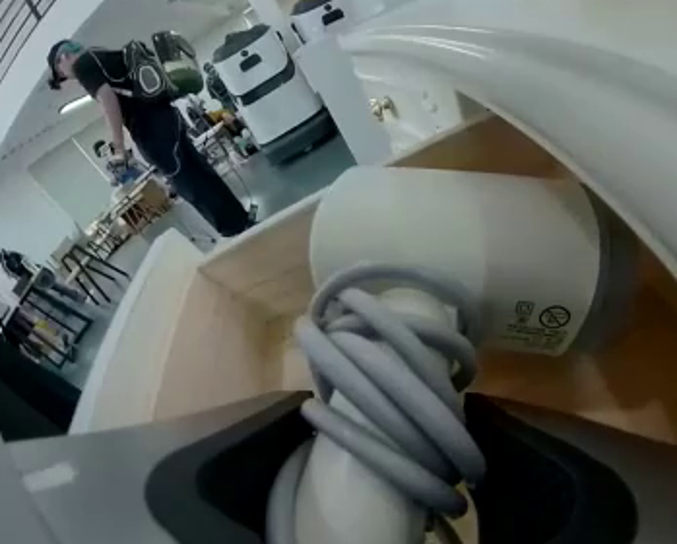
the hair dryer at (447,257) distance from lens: 10 centimeters
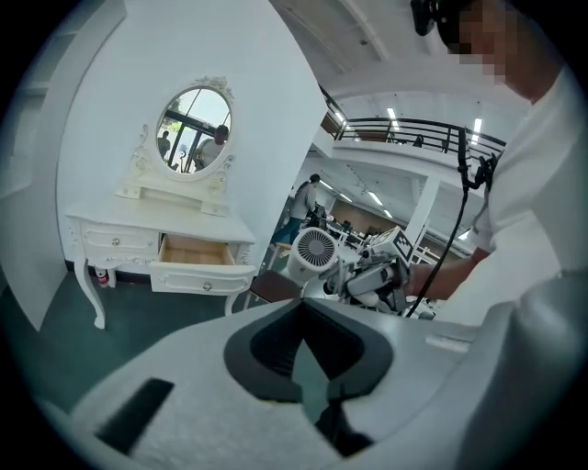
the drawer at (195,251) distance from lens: 65 centimeters
